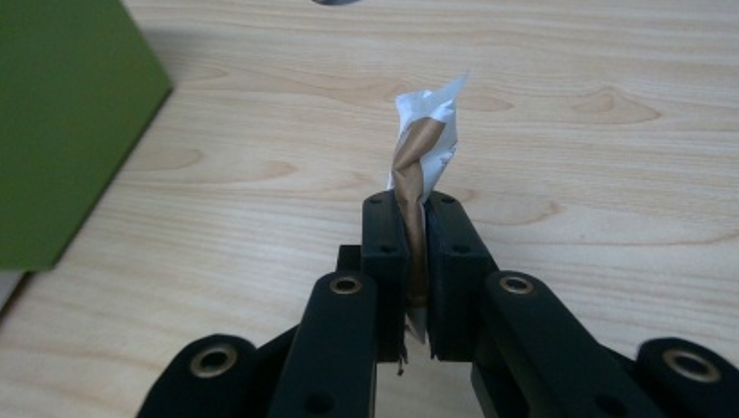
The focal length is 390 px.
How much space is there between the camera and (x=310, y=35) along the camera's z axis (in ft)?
0.806

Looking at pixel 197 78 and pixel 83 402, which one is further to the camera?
pixel 197 78

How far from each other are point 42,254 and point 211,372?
15.2 centimetres

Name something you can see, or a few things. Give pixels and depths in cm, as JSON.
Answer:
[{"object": "worktop", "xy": [599, 107], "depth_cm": 18.9}, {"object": "crumpled white-and-brown packet", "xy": [424, 145], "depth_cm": 9.4}]

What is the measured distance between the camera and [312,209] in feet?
0.560

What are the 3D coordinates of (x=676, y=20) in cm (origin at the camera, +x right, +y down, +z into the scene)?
(17.3, -10.6, 21.9)

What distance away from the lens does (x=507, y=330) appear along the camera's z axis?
6.4 cm

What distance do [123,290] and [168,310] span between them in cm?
2.4

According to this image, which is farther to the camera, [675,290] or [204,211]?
[204,211]

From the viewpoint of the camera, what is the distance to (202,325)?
14.6cm

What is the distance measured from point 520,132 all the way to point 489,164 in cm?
2.6

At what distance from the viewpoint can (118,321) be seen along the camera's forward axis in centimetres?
15.0

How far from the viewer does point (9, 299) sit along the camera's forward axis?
15.9cm

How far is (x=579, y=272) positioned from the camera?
14.4cm

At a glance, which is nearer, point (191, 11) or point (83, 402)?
point (83, 402)

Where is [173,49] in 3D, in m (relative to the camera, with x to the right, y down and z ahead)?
(-0.127, -0.104, 0.252)

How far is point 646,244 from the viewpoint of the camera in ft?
0.485

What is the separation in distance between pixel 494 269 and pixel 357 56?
182mm
